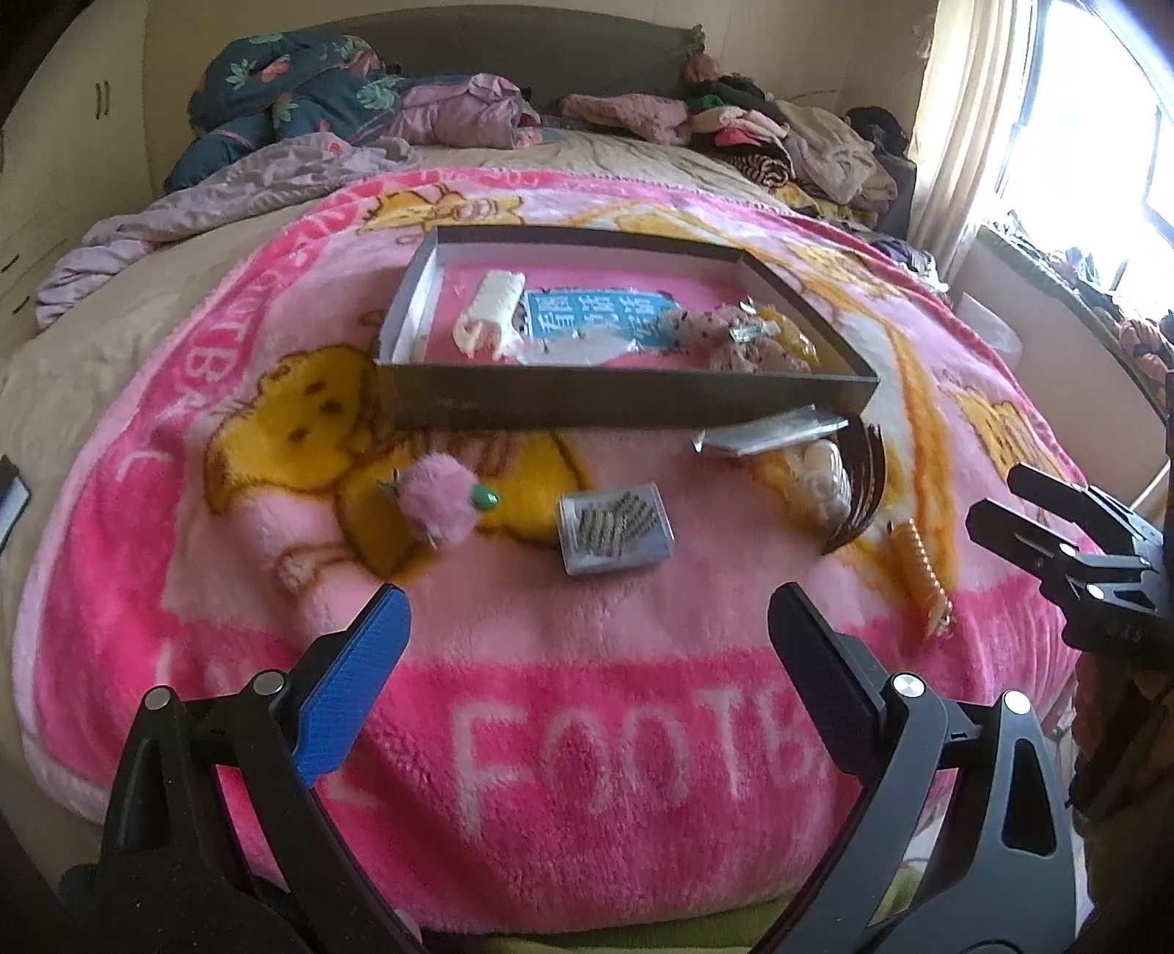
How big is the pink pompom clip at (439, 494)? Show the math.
Actual span ≈ 3.6 cm
Edges: (416, 461), (468, 536)
Apparent span = √((468 - 416)² + (536 - 461)²) = 91 px
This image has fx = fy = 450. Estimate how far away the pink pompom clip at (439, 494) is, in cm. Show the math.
Distance = focal length · actual span / apparent span = 450 · 3.6 / 91 = 17.8 cm
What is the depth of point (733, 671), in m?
0.17
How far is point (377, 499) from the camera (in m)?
0.19
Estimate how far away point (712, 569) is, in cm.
19.6
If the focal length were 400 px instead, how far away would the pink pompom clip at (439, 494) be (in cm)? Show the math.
Distance = focal length · actual span / apparent span = 400 · 3.6 / 91 = 15.8 cm
